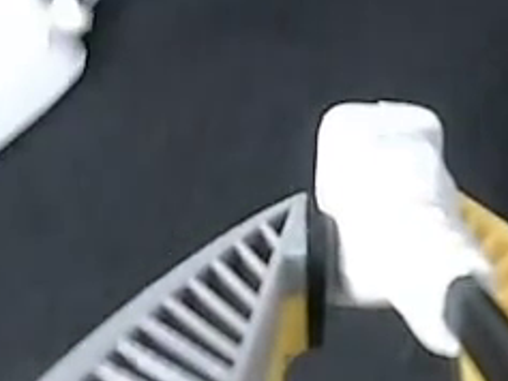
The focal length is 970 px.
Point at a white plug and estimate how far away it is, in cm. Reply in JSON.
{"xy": [384, 168], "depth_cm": 12.3}
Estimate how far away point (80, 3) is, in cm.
26.9
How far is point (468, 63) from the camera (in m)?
0.22
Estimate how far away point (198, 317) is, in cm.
10.4
